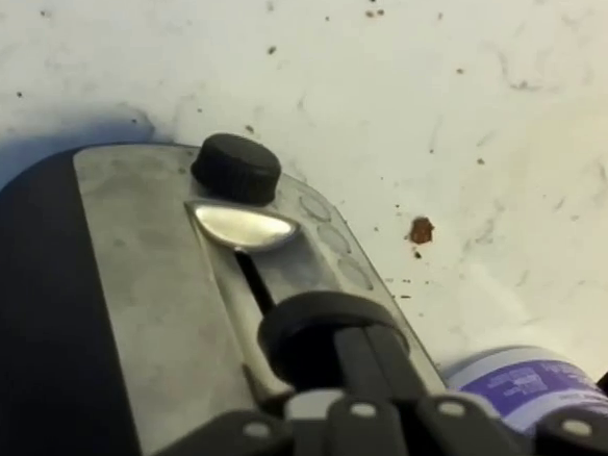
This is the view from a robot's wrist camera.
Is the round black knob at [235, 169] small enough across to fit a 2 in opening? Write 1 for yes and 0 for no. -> 1
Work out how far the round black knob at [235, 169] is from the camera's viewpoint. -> 24.0 cm
